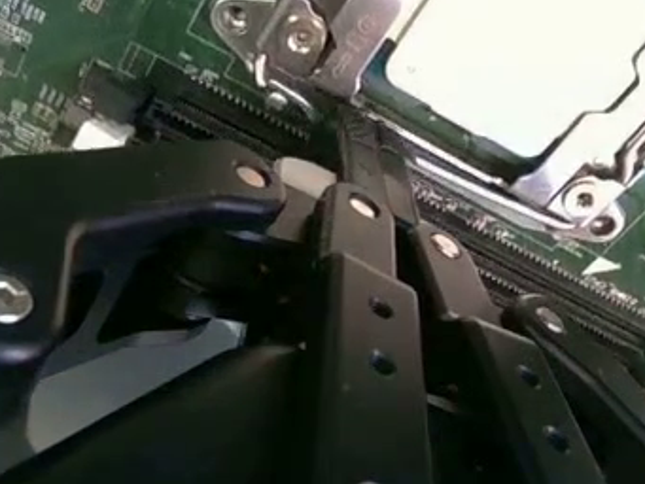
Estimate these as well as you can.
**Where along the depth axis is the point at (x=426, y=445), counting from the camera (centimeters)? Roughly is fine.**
8

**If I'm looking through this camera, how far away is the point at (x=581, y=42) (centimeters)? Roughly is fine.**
14

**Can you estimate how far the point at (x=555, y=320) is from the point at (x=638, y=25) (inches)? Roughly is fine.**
2

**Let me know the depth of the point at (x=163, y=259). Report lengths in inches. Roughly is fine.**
4

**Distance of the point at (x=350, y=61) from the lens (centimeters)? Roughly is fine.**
14

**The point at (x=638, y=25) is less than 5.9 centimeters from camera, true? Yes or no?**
No.

